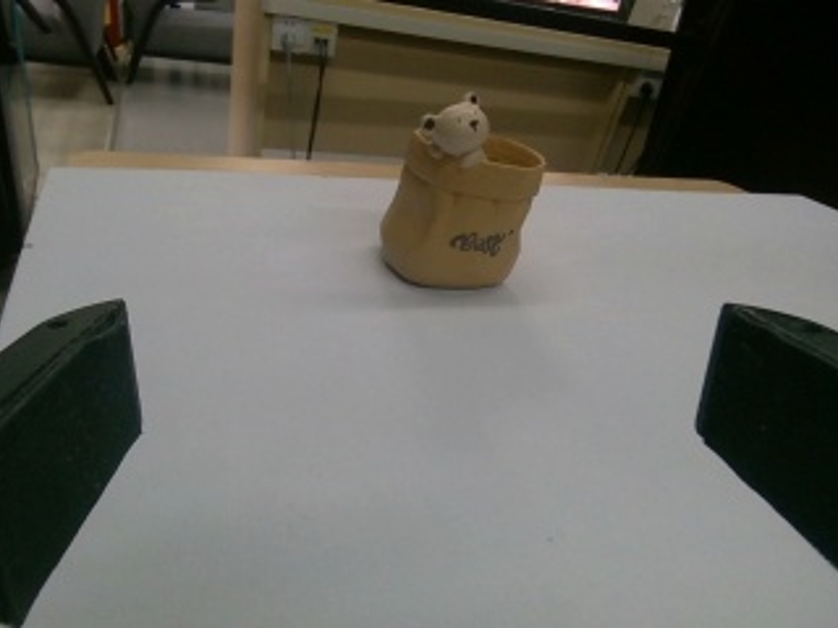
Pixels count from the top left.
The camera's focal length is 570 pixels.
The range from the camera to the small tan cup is 12.2 inches.
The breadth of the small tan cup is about 3.0 inches.
